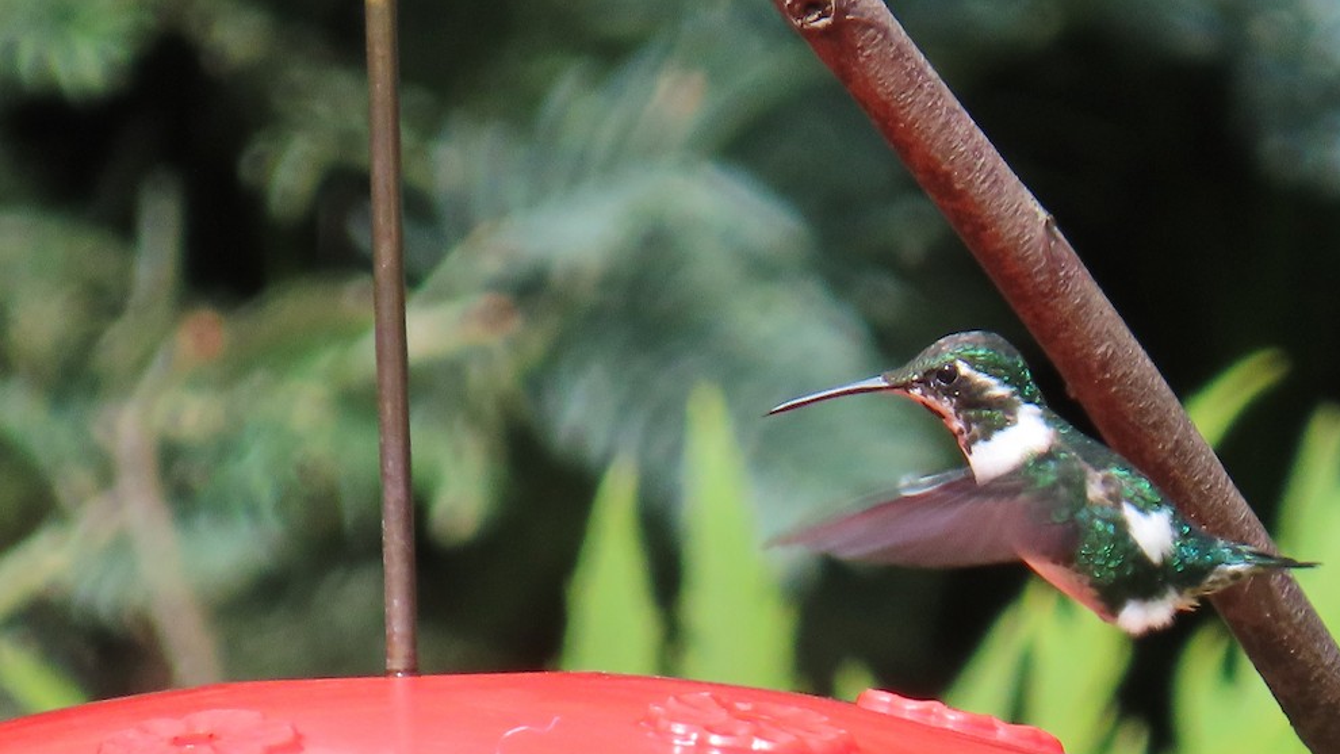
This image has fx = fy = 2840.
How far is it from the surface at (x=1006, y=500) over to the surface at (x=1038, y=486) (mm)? 6 millimeters or so.
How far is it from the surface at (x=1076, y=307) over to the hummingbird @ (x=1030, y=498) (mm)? 93 millimeters or so.
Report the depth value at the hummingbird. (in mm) It's 362 millimeters away.
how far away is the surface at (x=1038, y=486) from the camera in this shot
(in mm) Depth: 363 millimeters.
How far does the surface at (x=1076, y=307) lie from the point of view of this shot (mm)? It's roughly 270 millimeters from the lens.
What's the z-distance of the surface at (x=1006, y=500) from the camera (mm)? The camera is 360 millimeters from the surface at (x=1006, y=500).
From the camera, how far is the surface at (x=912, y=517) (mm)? Looks like 363 millimeters.
